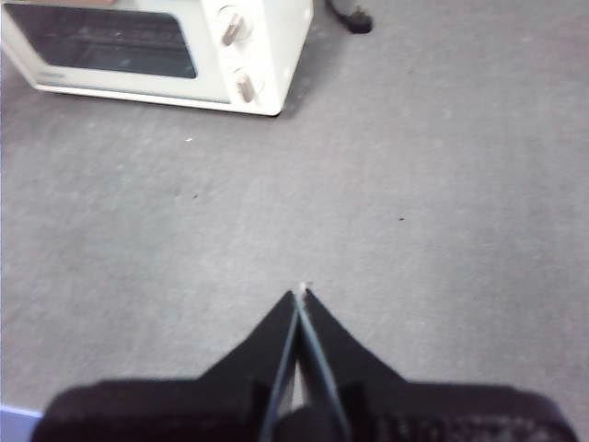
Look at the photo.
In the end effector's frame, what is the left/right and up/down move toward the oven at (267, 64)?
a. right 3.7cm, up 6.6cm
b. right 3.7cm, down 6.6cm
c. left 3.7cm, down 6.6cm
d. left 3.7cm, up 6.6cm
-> d
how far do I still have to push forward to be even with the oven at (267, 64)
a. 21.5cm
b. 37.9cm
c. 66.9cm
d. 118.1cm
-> b
